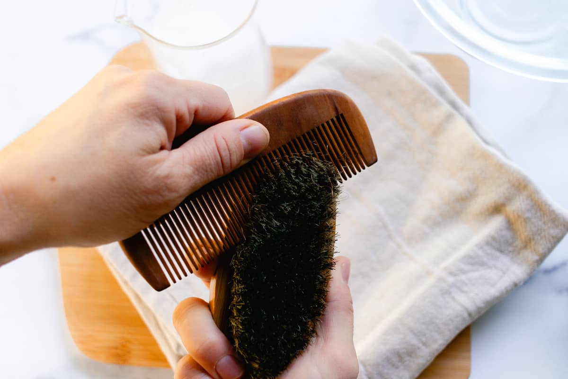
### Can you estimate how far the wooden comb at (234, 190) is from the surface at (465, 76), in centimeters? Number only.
20.0

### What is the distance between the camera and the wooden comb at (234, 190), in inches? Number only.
14.2

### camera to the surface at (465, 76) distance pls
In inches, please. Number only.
18.6

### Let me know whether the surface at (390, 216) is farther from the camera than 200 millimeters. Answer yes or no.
yes

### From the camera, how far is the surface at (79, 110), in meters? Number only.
0.327

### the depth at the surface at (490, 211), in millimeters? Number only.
432

